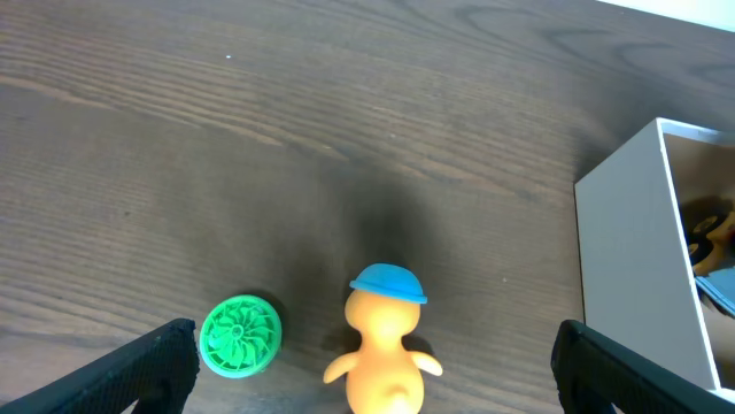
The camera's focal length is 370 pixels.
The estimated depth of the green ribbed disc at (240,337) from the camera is 241 millimetres.
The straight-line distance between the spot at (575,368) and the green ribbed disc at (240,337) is 208 millimetres.
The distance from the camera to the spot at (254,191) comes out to 318 millimetres.
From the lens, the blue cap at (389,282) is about 249 millimetres away.
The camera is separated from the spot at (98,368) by 67 millimetres.
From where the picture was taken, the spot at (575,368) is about 87 millimetres away.
